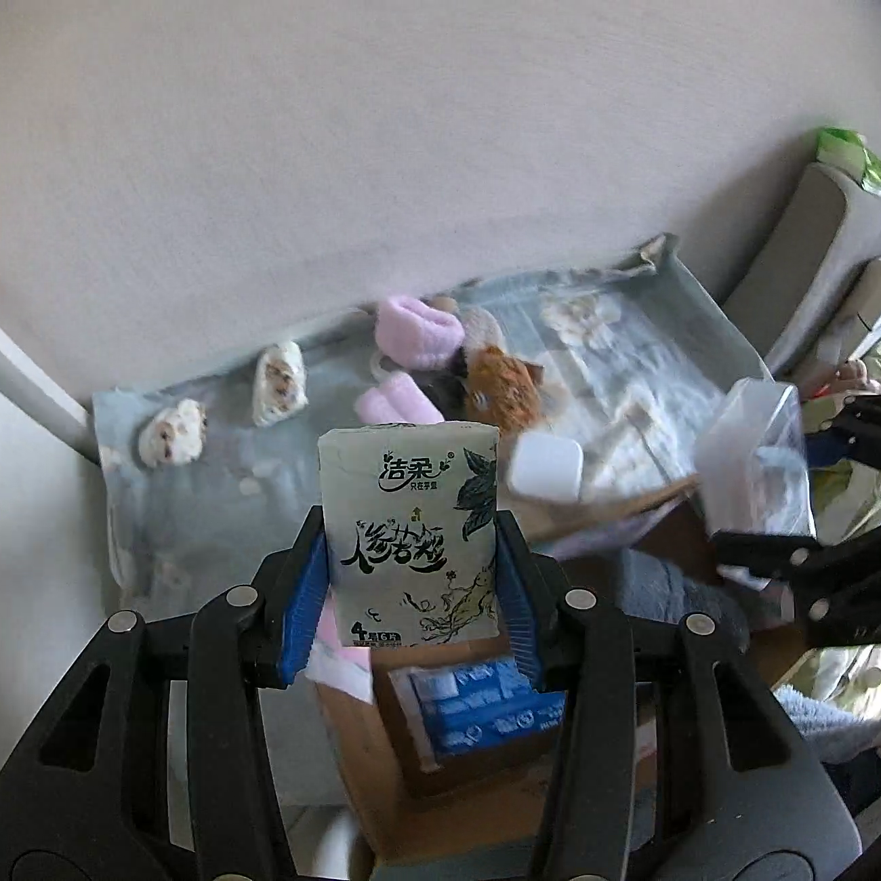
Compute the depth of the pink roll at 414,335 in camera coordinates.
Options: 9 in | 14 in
14 in
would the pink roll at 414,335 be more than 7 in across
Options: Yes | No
No
